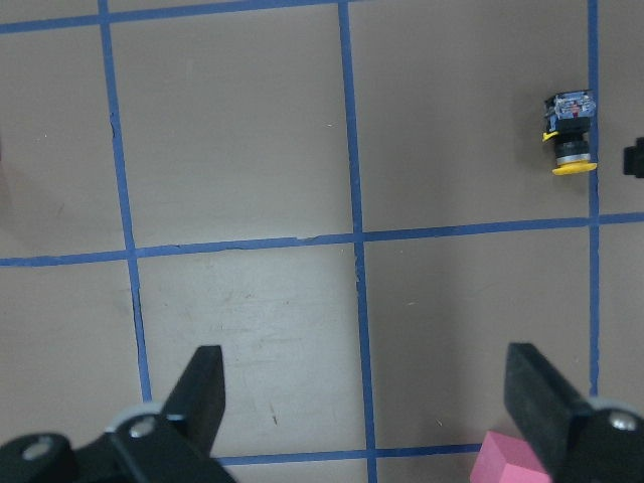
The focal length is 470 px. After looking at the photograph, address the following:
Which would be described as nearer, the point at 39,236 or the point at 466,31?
the point at 466,31

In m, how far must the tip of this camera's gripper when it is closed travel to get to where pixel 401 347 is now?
0.353

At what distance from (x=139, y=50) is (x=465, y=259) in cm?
39.1

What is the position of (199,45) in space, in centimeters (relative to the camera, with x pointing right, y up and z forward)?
(-13.0, 19.3, 46.8)

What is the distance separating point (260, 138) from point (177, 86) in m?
0.098

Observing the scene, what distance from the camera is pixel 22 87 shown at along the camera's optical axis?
47.7 centimetres

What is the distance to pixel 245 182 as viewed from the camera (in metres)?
0.483

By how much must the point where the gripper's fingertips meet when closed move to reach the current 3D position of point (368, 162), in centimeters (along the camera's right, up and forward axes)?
(2.8, 11.7, 31.8)

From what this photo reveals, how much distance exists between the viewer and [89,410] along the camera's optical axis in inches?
20.26

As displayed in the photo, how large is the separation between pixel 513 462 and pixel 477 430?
6.1 centimetres

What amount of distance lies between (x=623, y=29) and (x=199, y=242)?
18.60 inches

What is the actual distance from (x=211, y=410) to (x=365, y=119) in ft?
1.273

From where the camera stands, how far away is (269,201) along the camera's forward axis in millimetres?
484

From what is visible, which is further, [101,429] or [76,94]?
[101,429]

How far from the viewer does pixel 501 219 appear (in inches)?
18.94

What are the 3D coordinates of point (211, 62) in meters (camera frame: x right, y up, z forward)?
(-0.118, 0.177, 0.470)

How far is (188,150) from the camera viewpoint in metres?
0.480

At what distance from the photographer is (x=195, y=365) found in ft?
0.420

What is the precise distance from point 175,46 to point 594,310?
19.87 inches

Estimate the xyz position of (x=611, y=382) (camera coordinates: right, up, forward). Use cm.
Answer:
(29.7, -15.1, 49.6)

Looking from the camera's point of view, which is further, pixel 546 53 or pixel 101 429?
pixel 101 429

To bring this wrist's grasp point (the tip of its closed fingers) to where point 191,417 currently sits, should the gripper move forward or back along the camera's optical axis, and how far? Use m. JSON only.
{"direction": "back", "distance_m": 0.048}

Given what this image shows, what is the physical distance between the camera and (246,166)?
0.481 meters

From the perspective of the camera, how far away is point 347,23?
46.2 cm

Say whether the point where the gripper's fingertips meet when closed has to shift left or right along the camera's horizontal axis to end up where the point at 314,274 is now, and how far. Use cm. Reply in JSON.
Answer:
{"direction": "left", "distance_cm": 2.8}
